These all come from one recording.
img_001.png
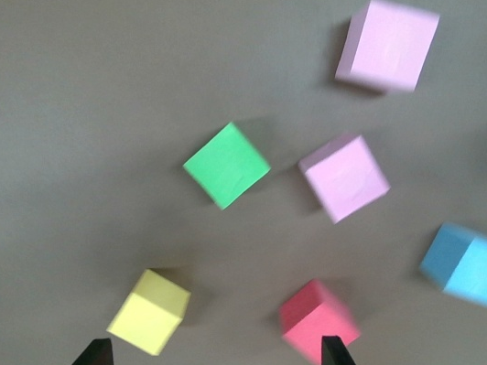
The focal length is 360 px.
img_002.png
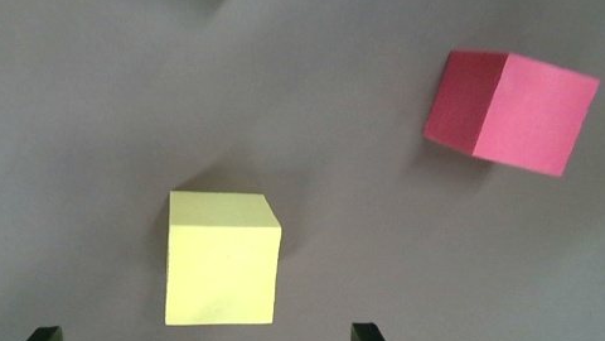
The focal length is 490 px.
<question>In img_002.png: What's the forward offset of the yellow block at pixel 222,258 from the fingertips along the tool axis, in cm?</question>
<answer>approximately 10.3 cm</answer>
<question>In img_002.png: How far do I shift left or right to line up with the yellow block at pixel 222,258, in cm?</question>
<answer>0.2 cm to the right</answer>
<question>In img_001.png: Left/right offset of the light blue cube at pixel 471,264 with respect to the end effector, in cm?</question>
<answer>25.6 cm to the right</answer>
